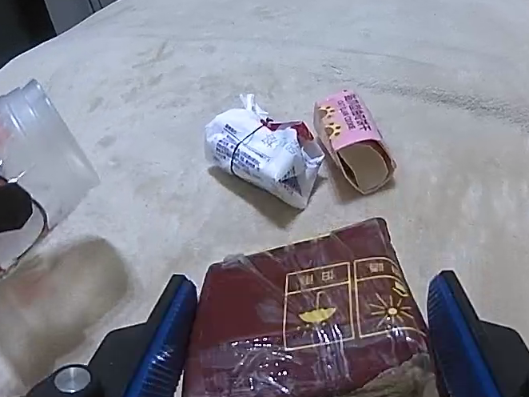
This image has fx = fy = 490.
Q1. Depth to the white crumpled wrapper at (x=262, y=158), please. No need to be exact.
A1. approximately 25 centimetres

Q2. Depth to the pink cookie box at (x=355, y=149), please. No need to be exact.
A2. approximately 24 centimetres

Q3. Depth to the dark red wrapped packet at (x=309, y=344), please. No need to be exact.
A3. approximately 10 centimetres

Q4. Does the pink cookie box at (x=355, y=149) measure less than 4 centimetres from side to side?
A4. yes

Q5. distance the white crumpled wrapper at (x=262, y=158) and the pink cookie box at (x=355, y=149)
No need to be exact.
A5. approximately 5 centimetres

